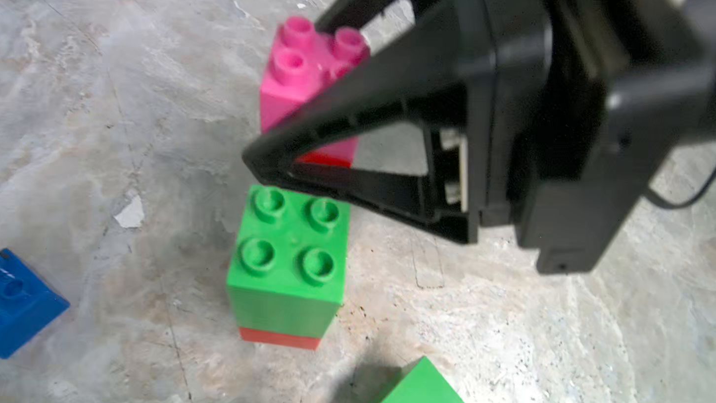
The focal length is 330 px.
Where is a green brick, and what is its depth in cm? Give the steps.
Location: (289, 257)
Opposite edges: (233, 252), (345, 273)
Size in pixels = sqrt((345 - 233)^2 + (273 - 252)^2) = 114 px
Actual size ≈ 3.2 cm
Depth = focal length * actual size / size in pixels = 330 * 3.2 / 114 = 9.3 cm
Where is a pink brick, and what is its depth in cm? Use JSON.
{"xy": [312, 58], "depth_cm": 10.3}
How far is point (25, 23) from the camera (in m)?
0.247
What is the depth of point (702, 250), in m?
0.264
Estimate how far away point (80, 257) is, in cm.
17.8
